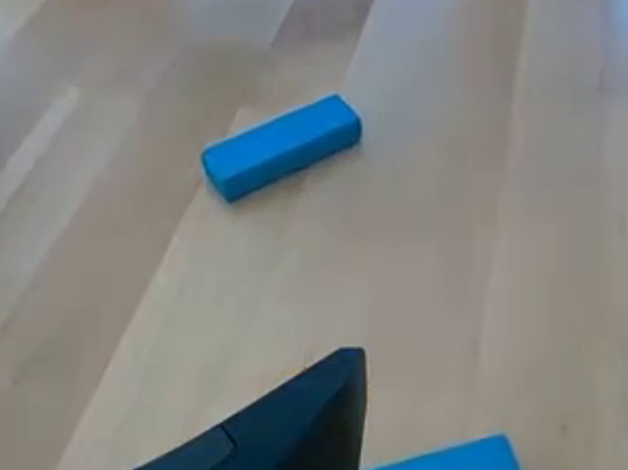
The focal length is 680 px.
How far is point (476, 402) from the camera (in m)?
0.26
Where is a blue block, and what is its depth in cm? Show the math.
Location: (288, 143)
Endpoints: (208, 179), (354, 111)
Size in pixels = sqrt((354 - 208)^2 + (179 - 111)^2) = 161 px
Actual size ≈ 7.7 cm
Distance = focal length * actual size / size in pixels = 680 * 7.7 / 161 = 32.5 cm
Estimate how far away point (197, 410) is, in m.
0.25
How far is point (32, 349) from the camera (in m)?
0.26
